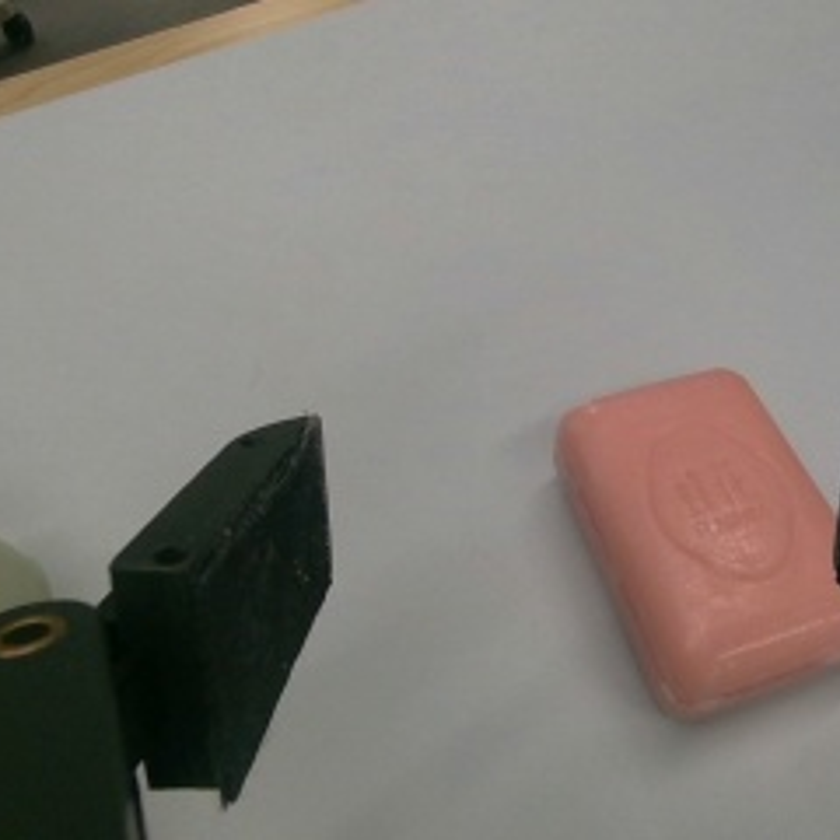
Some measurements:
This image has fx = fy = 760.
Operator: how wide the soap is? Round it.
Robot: 0.05 meters.
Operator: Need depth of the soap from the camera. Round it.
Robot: 0.17 meters.
